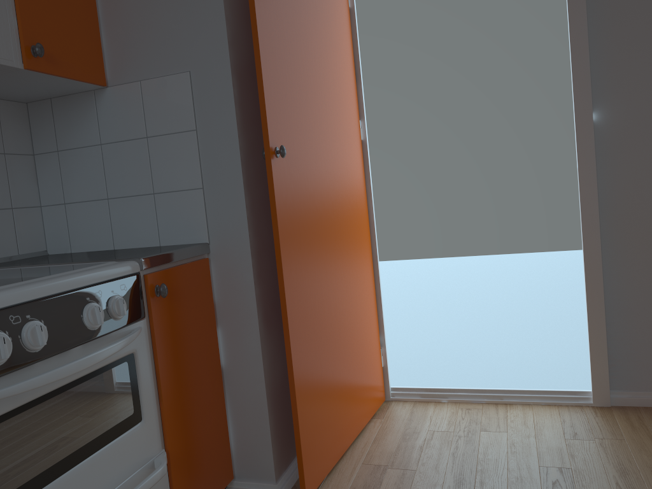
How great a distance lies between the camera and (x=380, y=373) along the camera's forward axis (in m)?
2.55

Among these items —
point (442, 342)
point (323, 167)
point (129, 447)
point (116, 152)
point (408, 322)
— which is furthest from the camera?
point (408, 322)

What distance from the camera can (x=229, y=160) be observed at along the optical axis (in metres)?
1.78

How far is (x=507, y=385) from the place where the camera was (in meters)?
5.60

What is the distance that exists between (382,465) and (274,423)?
0.45 meters

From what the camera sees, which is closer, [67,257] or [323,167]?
[67,257]

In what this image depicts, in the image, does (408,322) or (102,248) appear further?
(408,322)

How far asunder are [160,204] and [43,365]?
81cm

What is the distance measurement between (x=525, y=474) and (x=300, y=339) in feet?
2.84

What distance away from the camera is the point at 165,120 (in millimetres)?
1837

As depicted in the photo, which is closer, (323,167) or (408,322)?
(323,167)

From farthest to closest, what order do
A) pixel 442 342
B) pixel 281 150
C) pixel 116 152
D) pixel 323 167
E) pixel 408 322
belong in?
pixel 408 322
pixel 442 342
pixel 323 167
pixel 116 152
pixel 281 150

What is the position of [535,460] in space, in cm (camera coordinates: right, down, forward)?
(78, 77, 194)

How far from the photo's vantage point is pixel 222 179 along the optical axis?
180 cm

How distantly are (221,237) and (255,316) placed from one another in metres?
0.28

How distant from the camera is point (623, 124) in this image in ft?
7.28

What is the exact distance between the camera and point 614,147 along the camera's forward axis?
7.34ft

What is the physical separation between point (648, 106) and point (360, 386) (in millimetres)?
1575

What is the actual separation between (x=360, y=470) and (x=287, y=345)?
1.94 ft

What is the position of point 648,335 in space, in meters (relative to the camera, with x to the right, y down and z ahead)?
(1.36, 0.39, 2.27)

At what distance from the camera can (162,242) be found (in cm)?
189

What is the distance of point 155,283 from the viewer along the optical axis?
154 centimetres

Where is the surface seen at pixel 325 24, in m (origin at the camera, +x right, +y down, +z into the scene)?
(0.06, -0.83, 2.20)
